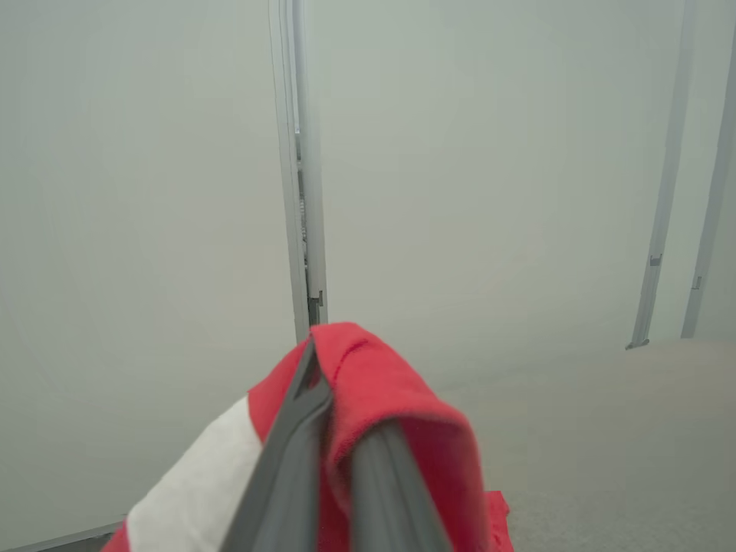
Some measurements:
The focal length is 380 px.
The point at [694, 323] closer than 0.49m to the lens? Return a boolean.

False

quick q: the point at [298, 264] farther from cam than the point at [707, 217]? Return a boolean.

False

Looking at this photo, would you say the point at [425, 284] is nearer to the camera than the point at [70, 32]? Return a boolean.

False

How far off is the point at [682, 519] from whoever took this picture, in m?

0.348m

If you measured straight from the point at [682, 519] to the point at [70, 32] with a ruler, what would you get, in m?

0.961m

What depth does the camera see the point at [508, 449] at, in m?

0.456m

